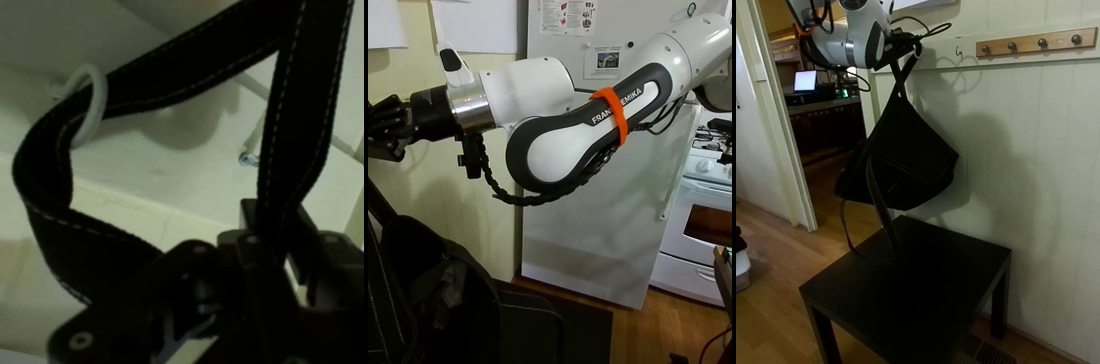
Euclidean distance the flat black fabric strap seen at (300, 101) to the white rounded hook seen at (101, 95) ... 77 millimetres
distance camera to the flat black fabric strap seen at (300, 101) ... 130 millimetres
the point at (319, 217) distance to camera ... 322 millimetres
